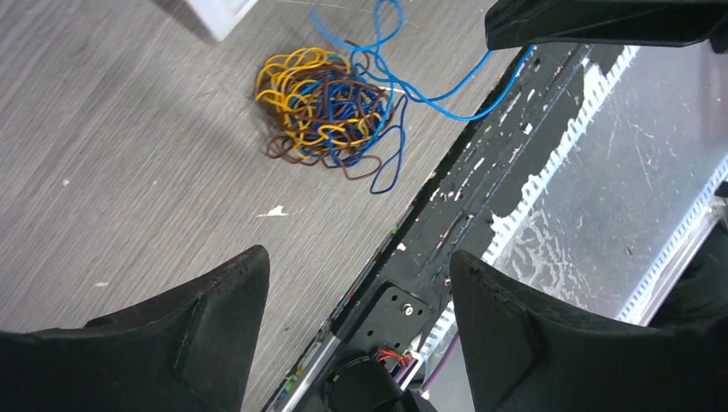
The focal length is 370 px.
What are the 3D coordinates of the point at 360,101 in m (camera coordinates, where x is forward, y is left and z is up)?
(0.261, 0.002, 0.075)

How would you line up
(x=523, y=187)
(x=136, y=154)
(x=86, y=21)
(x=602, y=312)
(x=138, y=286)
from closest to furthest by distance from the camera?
1. (x=86, y=21)
2. (x=136, y=154)
3. (x=138, y=286)
4. (x=523, y=187)
5. (x=602, y=312)

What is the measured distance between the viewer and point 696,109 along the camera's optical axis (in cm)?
51.2

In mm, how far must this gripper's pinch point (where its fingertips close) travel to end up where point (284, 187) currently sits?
143

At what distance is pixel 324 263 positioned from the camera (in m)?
0.313

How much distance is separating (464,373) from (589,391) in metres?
0.431

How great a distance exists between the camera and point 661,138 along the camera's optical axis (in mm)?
493

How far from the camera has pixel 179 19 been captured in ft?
0.708

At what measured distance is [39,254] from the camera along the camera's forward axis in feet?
0.718

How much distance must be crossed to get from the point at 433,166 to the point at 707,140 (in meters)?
0.508

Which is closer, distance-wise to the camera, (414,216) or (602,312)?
(414,216)

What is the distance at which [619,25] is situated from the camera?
14.7cm

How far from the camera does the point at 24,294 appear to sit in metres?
0.222

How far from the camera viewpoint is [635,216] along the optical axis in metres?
0.523

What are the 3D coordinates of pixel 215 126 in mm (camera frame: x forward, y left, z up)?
(242, 97, 54)

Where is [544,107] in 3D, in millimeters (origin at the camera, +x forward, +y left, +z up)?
(376, -185, 103)

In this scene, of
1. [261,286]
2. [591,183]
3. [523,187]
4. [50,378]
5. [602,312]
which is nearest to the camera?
[50,378]

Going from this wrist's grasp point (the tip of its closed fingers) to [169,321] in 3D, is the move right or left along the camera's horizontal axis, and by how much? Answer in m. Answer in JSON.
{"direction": "left", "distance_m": 0.037}

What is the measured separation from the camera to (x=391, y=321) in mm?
361

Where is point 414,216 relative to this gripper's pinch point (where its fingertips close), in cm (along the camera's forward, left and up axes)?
(19.3, -4.9, 1.0)

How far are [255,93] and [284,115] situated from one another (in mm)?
25

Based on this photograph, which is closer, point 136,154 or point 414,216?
point 136,154

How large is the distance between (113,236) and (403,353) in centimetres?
28.2

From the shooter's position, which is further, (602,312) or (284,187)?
(602,312)

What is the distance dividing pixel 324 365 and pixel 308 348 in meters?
0.027

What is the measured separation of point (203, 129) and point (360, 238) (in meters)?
0.152

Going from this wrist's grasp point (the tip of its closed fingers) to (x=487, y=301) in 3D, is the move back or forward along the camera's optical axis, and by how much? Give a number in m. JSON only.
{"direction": "back", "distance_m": 0.047}
